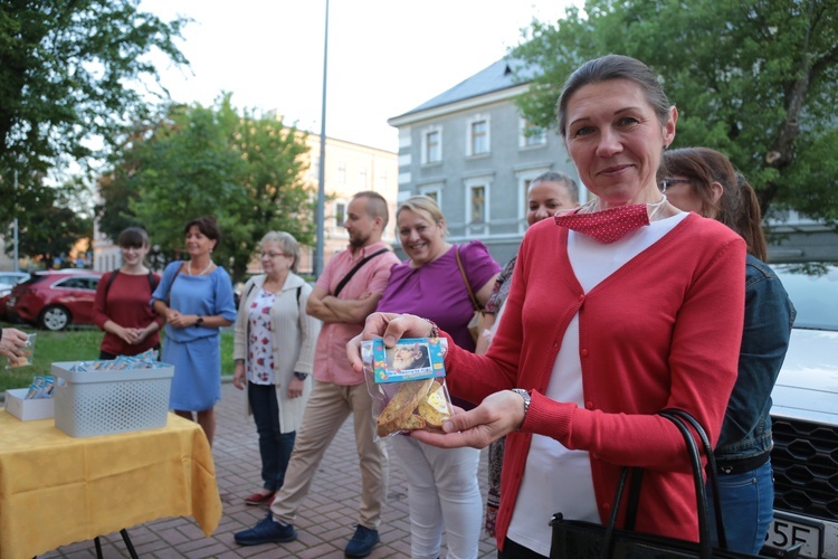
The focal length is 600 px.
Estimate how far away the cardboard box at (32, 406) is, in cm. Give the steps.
Edges: (4, 404), (54, 404)
True size ≈ 25.4 cm
Apparent size = 54 - 4 = 50 px
Distance = focal length * true size / apparent size = 600 * 25.4 / 50 = 304.8 cm
